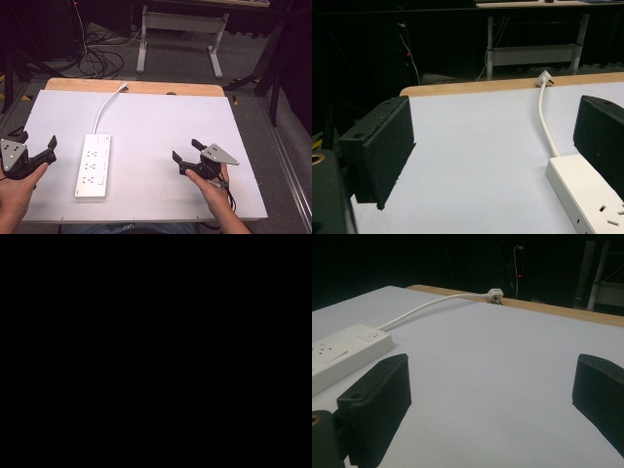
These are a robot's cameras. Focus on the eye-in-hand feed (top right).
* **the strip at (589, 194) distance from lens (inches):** 8
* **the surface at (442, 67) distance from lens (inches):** 84
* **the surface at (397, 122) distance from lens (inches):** 4
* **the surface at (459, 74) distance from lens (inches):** 84
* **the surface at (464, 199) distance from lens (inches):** 9
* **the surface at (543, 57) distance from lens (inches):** 73
